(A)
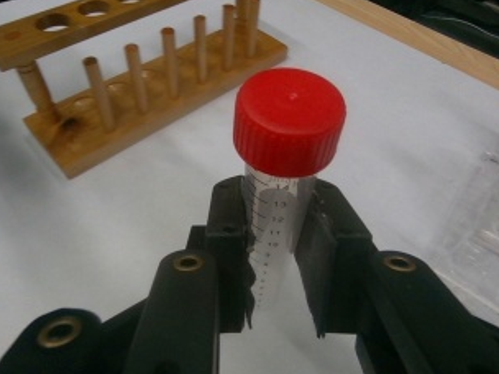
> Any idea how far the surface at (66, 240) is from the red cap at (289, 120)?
0.218 metres
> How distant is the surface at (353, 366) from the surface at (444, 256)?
0.099 metres
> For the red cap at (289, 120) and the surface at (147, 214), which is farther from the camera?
the surface at (147, 214)
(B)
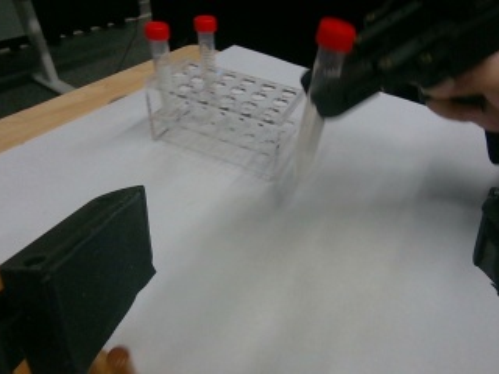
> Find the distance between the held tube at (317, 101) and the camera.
0.209 metres
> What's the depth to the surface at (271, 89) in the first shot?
0.059 metres
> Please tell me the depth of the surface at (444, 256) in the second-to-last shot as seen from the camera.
0.238 metres
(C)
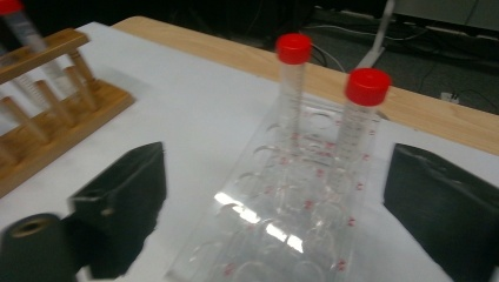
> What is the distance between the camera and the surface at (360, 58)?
1.511 metres
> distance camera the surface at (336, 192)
0.150 metres
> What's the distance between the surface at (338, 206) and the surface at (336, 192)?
0.009 metres
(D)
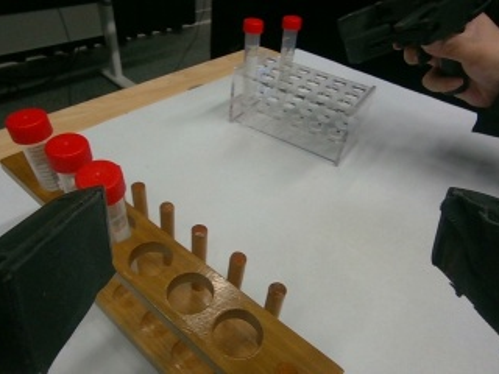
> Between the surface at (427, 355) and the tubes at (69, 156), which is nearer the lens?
the tubes at (69, 156)
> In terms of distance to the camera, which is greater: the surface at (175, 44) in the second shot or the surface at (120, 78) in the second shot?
the surface at (175, 44) in the second shot
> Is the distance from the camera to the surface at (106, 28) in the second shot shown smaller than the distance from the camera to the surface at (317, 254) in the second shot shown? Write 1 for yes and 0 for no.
0
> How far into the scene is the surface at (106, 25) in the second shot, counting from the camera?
2.306 metres
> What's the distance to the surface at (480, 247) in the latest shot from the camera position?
0.074 metres
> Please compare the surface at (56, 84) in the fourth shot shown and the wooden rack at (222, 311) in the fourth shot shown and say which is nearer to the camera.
the wooden rack at (222, 311) in the fourth shot shown
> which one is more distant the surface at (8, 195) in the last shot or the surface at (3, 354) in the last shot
the surface at (8, 195) in the last shot
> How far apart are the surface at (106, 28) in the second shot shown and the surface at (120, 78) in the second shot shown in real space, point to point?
2.102 metres
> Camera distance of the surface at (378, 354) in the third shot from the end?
0.229 metres
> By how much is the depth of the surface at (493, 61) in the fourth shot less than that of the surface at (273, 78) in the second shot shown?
0.208 metres
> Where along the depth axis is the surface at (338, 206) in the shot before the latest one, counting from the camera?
0.144 metres
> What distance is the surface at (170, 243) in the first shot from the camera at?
0.231 metres
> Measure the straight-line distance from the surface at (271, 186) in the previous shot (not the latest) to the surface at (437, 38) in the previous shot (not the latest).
2.001 metres
